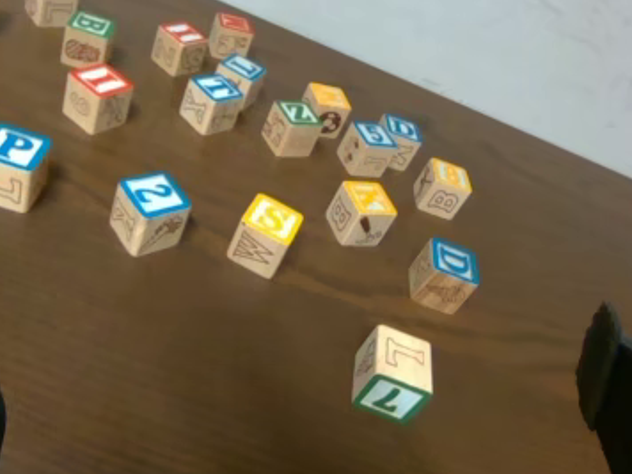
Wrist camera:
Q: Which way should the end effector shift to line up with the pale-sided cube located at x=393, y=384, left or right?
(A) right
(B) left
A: A
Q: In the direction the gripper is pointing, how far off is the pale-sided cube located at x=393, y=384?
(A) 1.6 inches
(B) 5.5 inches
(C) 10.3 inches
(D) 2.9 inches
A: B
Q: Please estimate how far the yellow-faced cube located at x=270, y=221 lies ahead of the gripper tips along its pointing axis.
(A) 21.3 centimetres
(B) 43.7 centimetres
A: A
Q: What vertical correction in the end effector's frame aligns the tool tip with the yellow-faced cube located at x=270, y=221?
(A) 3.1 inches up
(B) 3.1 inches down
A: B
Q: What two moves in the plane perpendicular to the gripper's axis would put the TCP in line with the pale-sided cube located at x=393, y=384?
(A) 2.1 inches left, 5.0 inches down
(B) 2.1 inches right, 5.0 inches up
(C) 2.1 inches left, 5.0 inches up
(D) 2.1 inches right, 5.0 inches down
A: D
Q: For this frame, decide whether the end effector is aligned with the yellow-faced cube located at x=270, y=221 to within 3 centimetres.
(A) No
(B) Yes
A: A
